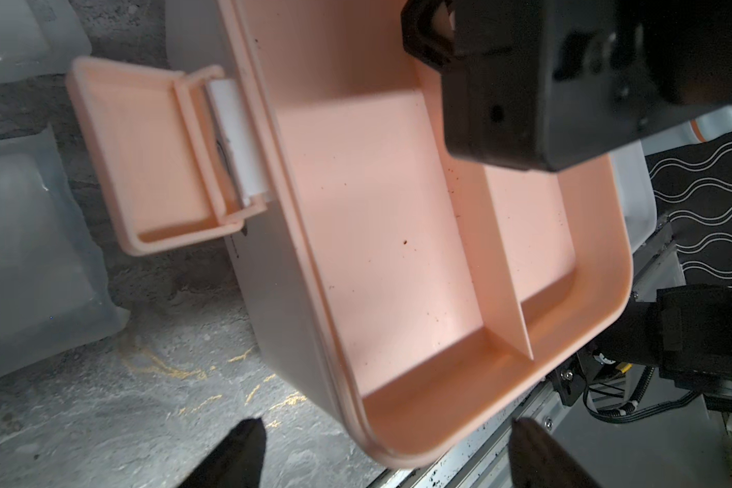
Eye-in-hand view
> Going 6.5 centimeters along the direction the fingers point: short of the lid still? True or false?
false
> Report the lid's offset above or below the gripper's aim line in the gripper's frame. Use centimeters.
up by 7 centimeters
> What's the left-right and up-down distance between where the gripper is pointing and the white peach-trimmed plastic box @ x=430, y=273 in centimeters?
right by 2 centimeters, up by 1 centimeter
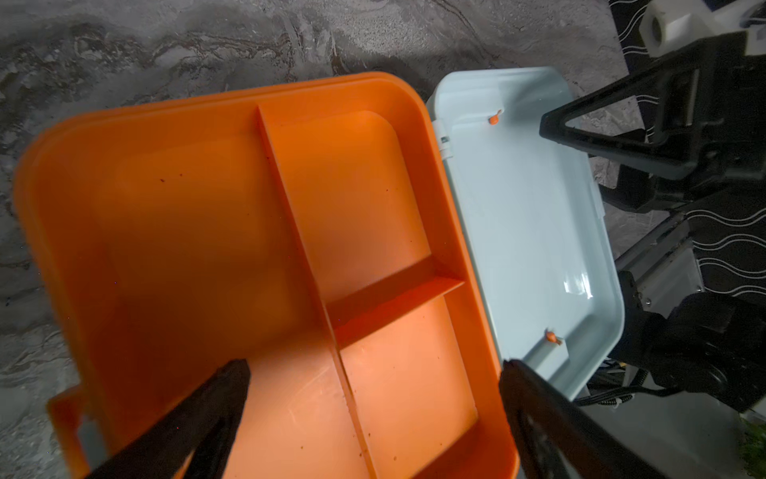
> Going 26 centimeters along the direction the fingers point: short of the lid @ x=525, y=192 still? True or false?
false
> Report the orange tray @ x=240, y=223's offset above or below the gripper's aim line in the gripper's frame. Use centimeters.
up by 3 centimeters
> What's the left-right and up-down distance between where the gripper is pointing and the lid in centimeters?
right by 11 centimeters, up by 2 centimeters
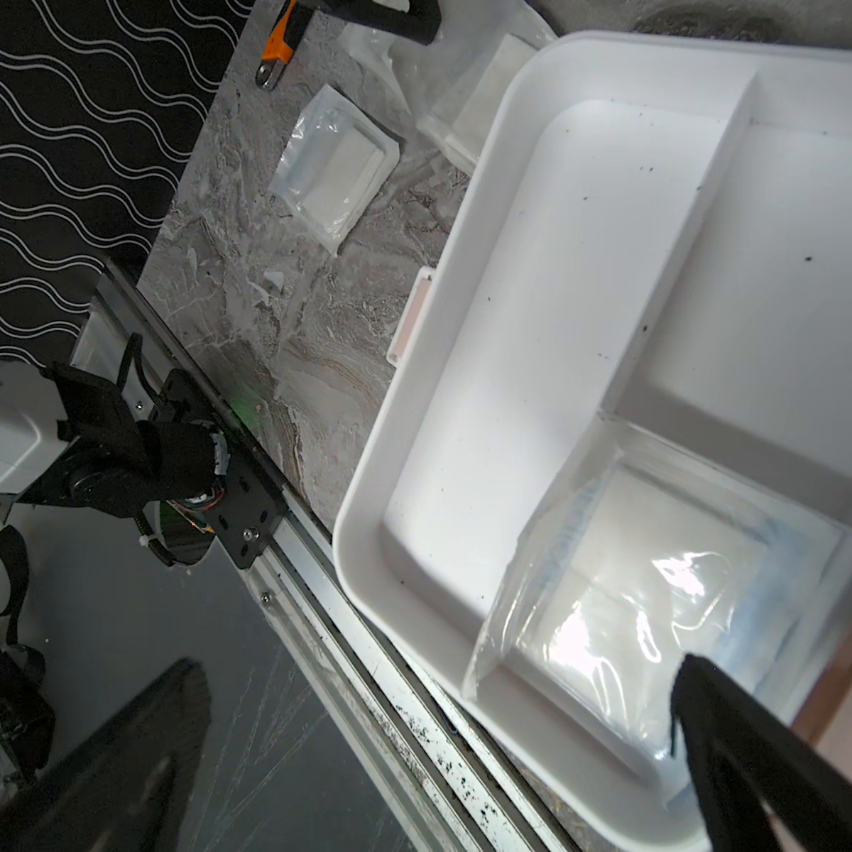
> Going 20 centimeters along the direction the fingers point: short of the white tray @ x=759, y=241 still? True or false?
false
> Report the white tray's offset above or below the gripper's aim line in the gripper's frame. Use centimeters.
up by 7 centimeters
